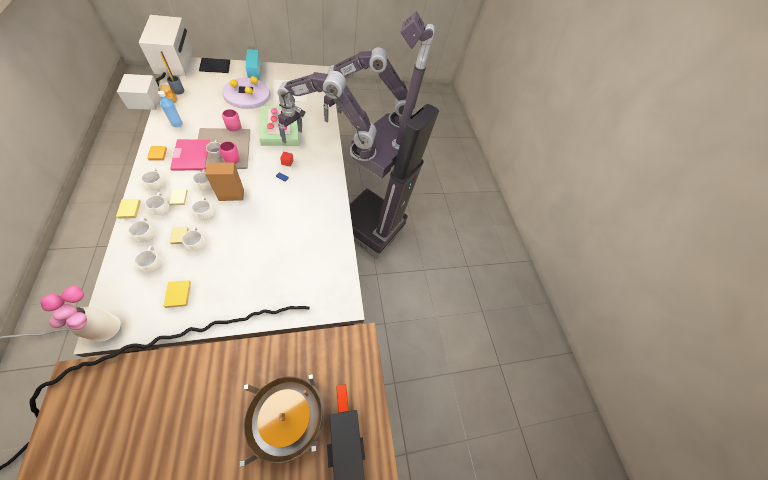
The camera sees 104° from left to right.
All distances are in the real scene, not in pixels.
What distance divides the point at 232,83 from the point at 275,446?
217.6 cm

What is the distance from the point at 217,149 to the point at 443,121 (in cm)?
256.3

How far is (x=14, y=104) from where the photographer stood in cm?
193.8

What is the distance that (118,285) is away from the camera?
4.527 ft

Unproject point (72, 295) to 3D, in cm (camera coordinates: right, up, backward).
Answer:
(-109.5, -19.5, -105.6)

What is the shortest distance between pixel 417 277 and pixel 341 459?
149.1 cm

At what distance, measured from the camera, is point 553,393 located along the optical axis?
2.164 meters

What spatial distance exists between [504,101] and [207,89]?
8.538ft

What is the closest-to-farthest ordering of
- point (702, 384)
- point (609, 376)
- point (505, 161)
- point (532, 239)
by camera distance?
point (702, 384), point (609, 376), point (532, 239), point (505, 161)

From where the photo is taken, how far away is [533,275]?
8.699 ft

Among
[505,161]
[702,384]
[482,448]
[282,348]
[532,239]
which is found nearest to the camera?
[282,348]

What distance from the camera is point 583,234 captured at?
7.179 feet

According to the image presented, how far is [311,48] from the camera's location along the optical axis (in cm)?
332.1

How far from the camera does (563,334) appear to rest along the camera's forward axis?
2.411 m

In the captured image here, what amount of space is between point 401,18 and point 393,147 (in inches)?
93.61

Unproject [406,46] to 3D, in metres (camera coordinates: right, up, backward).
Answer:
(0.260, 2.236, -3.470)

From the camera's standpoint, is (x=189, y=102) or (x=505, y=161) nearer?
(x=189, y=102)

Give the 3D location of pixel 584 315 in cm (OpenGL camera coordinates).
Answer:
(148.3, -55.9, -222.2)

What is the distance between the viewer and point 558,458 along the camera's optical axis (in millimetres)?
1959

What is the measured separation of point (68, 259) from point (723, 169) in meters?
3.886

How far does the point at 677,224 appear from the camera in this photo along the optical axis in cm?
161.8

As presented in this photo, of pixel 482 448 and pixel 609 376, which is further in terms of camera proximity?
pixel 609 376

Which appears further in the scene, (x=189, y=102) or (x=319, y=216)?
(x=189, y=102)
